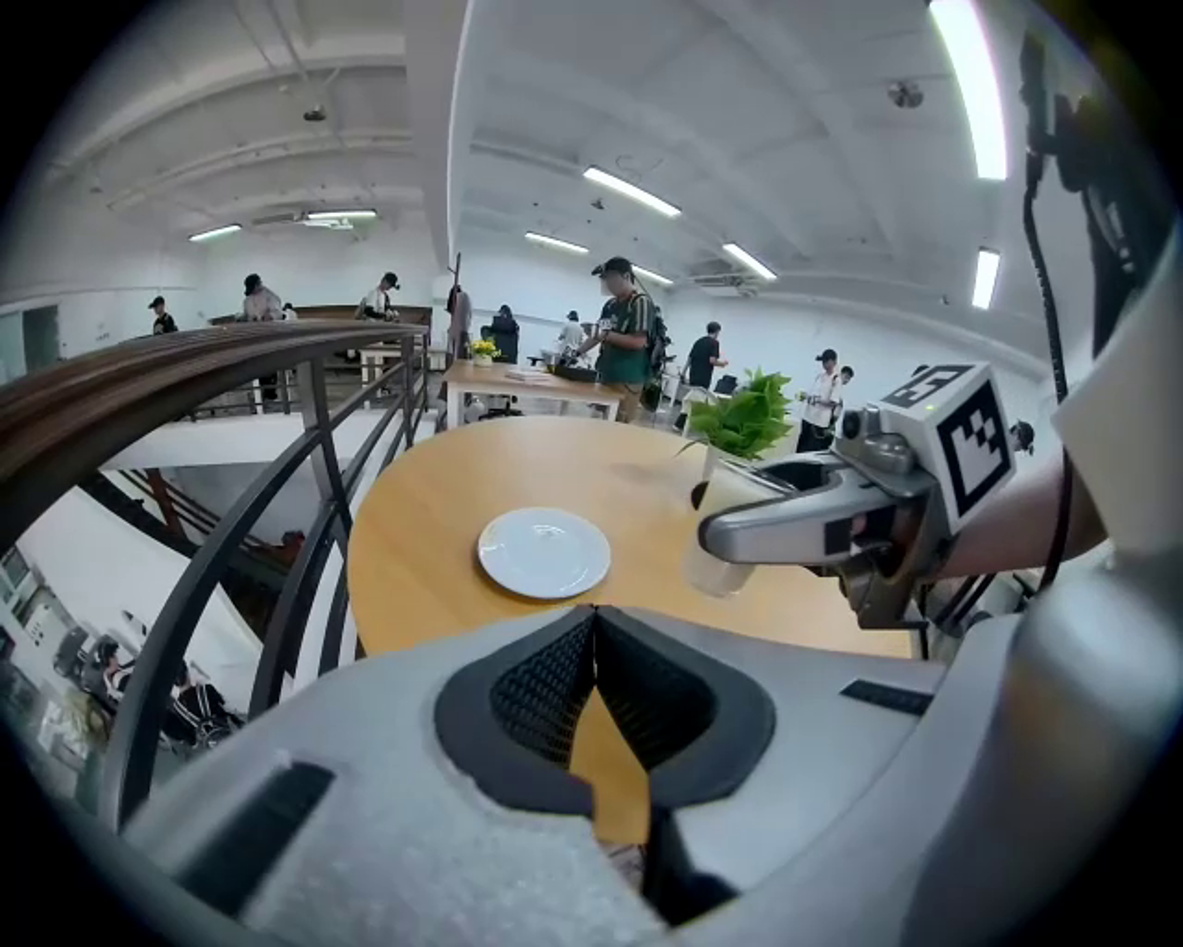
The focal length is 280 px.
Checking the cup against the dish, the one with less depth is the cup.
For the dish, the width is 0.154 meters.
